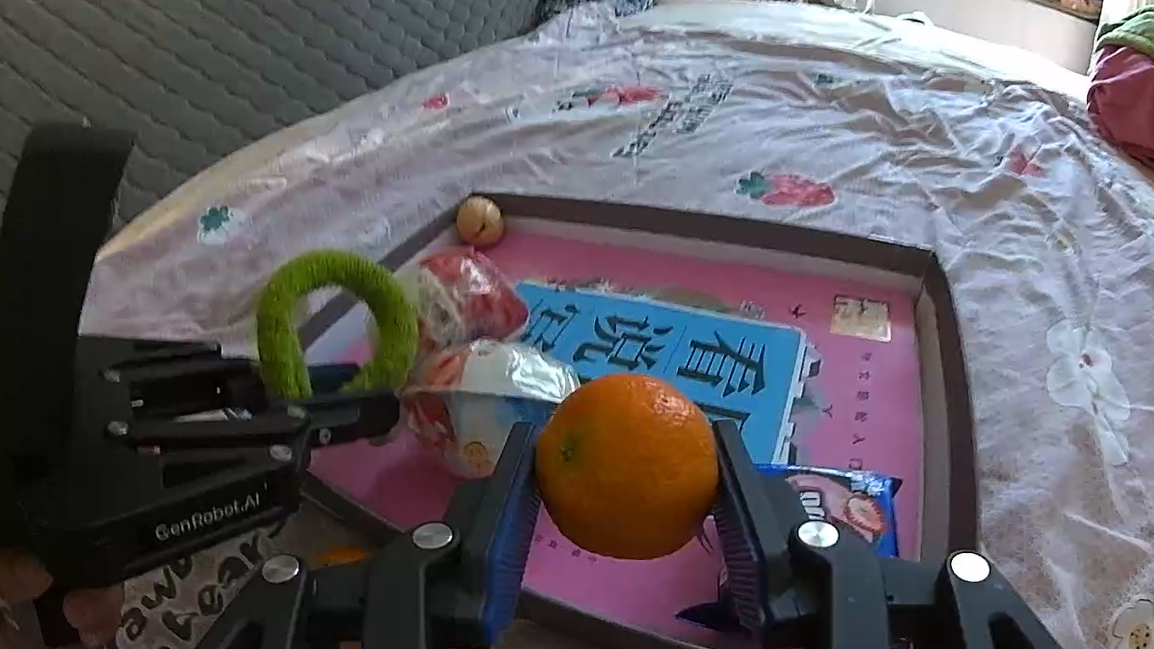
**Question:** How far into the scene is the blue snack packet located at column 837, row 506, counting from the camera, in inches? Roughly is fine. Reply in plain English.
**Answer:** From the viewpoint of this photo, the blue snack packet located at column 837, row 506 is 6 inches away.

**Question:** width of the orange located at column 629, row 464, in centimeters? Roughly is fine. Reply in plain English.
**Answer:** In reality, the orange located at column 629, row 464 is 4 centimeters wide.

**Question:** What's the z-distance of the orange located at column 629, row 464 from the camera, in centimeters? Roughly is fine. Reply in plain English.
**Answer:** Looking through the camera, the orange located at column 629, row 464 is about 9 centimeters away.

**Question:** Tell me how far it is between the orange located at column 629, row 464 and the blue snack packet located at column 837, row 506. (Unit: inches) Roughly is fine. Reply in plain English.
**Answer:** Going straight from the orange located at column 629, row 464 to the blue snack packet located at column 837, row 506 covers 3 inches.

